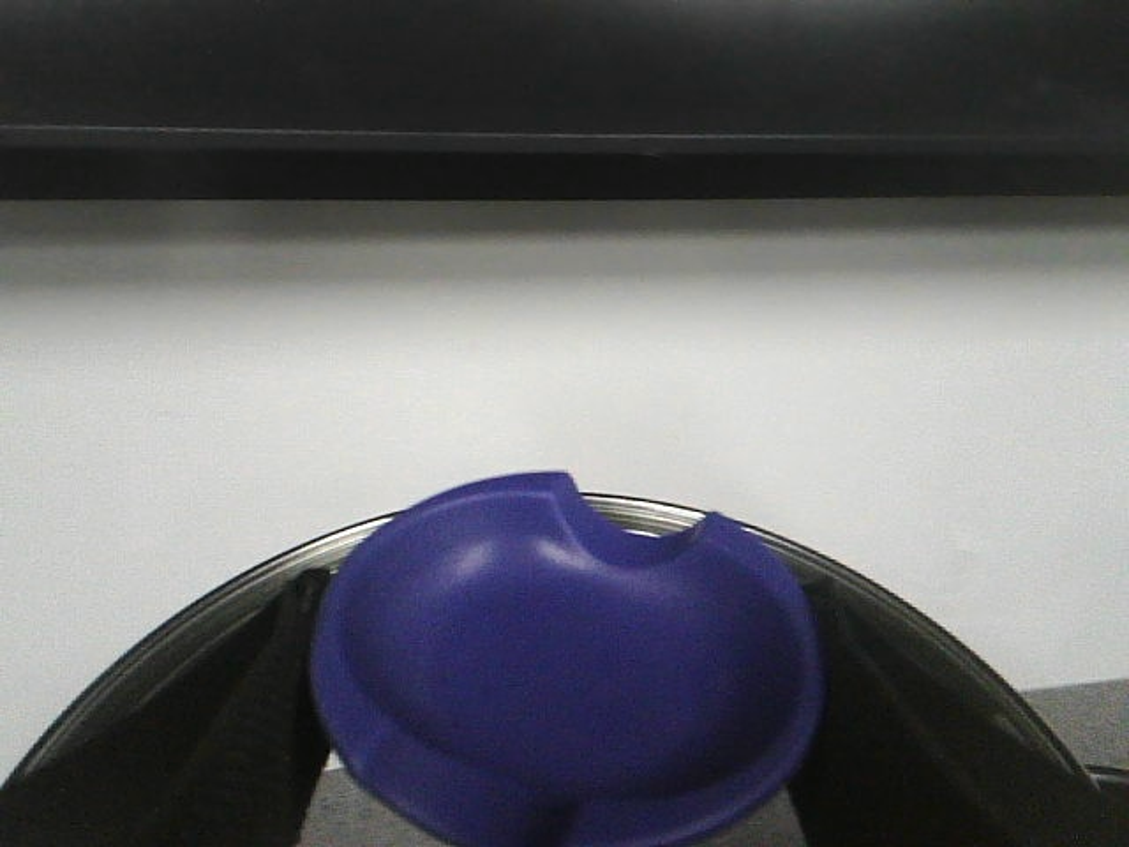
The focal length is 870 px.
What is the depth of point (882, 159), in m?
0.323
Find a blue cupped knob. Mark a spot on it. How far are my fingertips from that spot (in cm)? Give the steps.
Where the fingertips would meet: pixel (562, 635), depth ≈ 11.6 cm
Blue cupped knob: pixel (542, 674), depth ≈ 10.5 cm
Forward = object depth - fingertip depth = 10.5 - 11.6 = -1.1 cm
Right of the fingertips ≈ -0.2 cm
Down from the fingertips ≈ 0.2 cm
Distance = sqrt(forward^2 + right^2 + down^2) = sqrt((-1.1)^2 + (-0.2)^2 + 0.2^2) = 1.1 cm
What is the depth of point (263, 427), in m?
0.381
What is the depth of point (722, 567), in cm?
11.3
